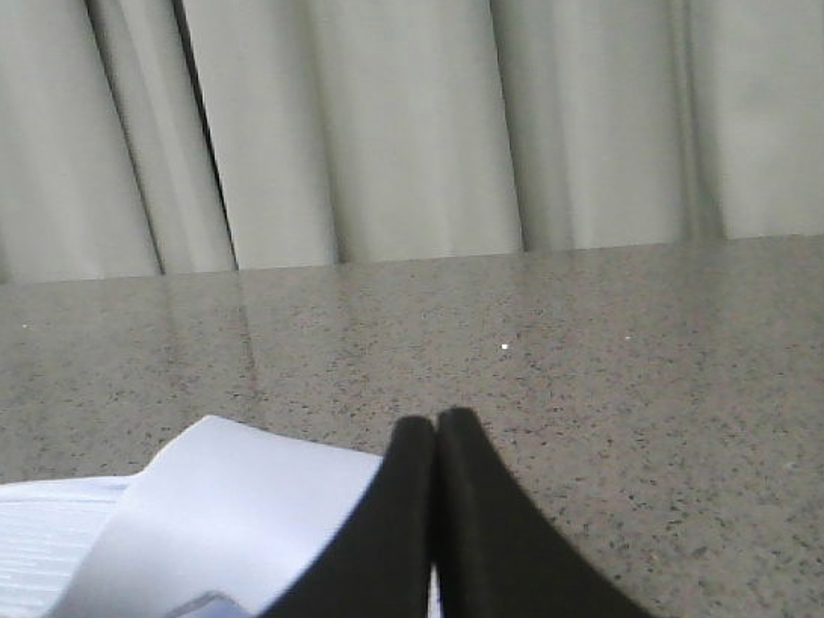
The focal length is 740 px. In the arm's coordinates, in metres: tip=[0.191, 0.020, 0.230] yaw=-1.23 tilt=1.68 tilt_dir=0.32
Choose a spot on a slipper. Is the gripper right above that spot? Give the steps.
Slipper: at (171, 553)
Where the gripper would land: below the image
Gap right in the image ≈ -0.084 m
Gap up in the image ≈ 0.082 m
Image right, in the arm's axes = (cos(yaw), sin(yaw)) = (cos(-1.23), sin(-1.23)) = (0.334, -0.942)
Image up, in the arm's axes = (-sin(yaw), cos(yaw)) = (0.942, 0.334)
Move = gap right × image right + gap up × image up = -0.084 × (0.334, -0.942) + 0.082 × (0.942, 0.334) = (0.049, 0.107) m
New position = tip + move = (0.191, 0.020) + (0.049, 0.107) = (0.240, 0.127) m
Length of the move = √(0.049² + 0.107²) = 0.118 m
Lined up (within 0.02 m)? 0.118 ≥ 0.02, so no
